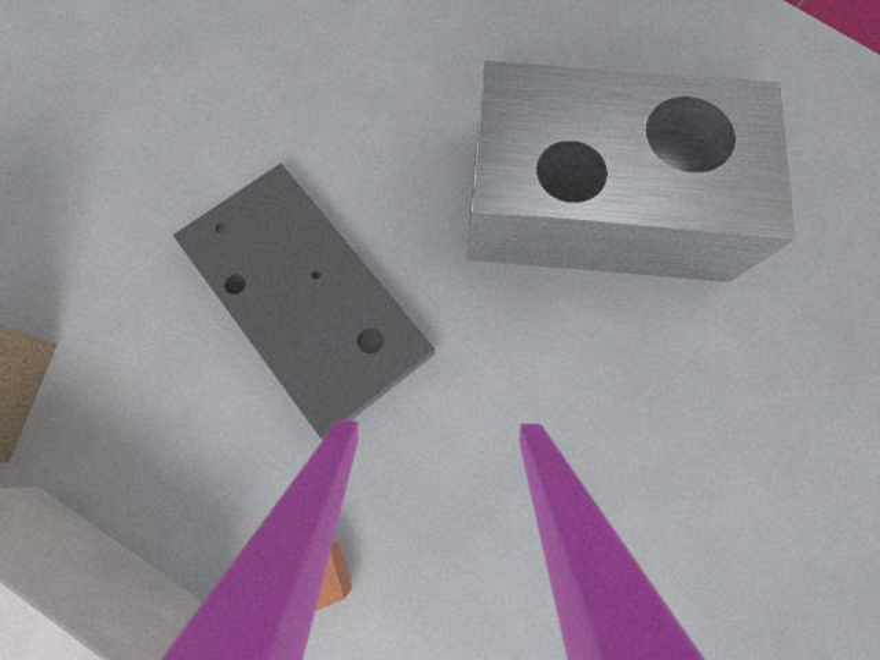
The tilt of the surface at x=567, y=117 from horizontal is 0 degrees.
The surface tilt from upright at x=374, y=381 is 90 degrees.
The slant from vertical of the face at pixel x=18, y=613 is 90 degrees.
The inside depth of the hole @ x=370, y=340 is 0.7 cm.
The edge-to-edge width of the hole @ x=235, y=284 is 1.1 cm.
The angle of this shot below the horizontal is 75 degrees.
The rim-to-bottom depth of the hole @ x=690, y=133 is 2.3 cm.
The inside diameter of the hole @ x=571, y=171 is 3.1 cm.
